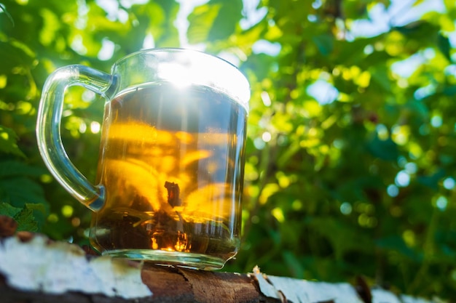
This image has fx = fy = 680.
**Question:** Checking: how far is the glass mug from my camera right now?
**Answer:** 32.4cm

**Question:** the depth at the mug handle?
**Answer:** 33.0cm

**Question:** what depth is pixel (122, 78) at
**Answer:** 34.5cm

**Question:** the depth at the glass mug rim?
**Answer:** 33.9cm

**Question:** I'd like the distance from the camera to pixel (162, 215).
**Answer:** 31.4cm

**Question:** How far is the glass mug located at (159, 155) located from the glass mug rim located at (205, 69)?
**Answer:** 5.1cm

